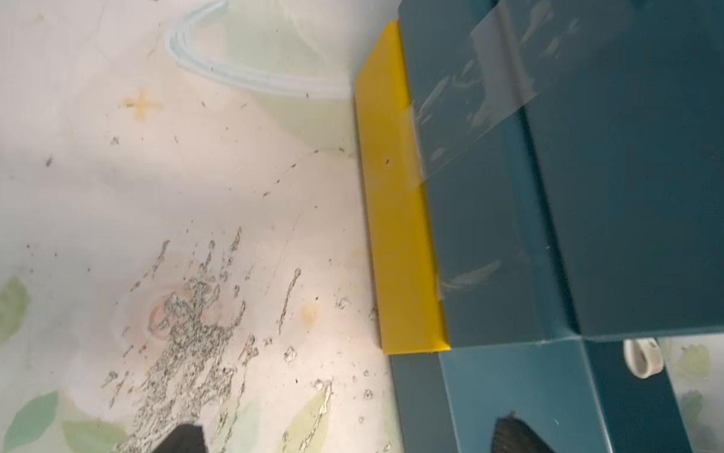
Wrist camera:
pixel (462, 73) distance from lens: 7.6 in
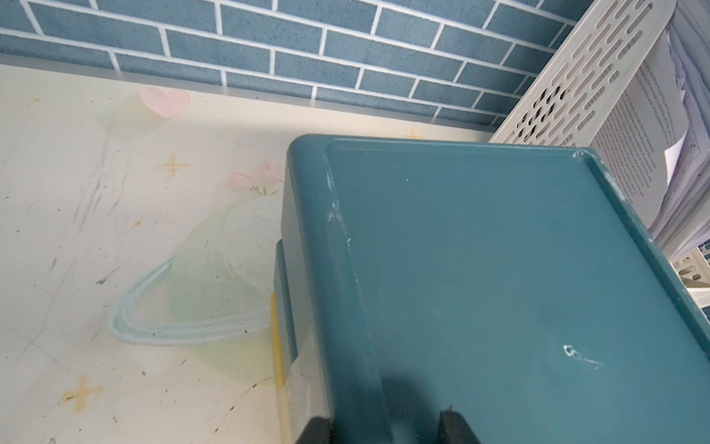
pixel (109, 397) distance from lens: 10.6 in
